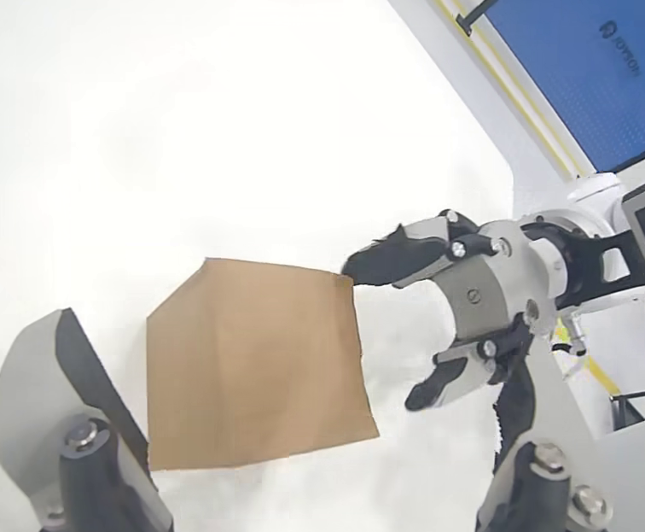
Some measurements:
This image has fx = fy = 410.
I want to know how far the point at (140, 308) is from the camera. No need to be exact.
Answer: 22 centimetres.
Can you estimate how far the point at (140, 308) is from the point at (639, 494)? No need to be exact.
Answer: 52 centimetres.
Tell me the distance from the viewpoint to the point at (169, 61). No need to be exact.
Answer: 30 centimetres.
